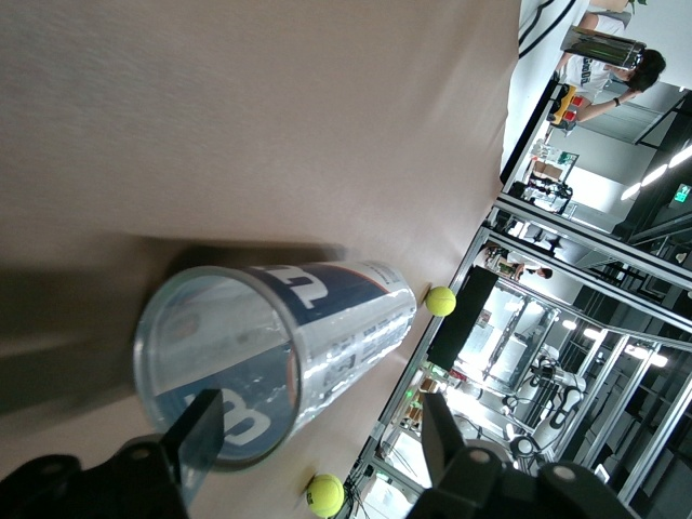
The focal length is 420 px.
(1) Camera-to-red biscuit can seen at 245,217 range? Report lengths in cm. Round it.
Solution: I don't see any red biscuit can in this image.
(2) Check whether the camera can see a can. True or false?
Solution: True.
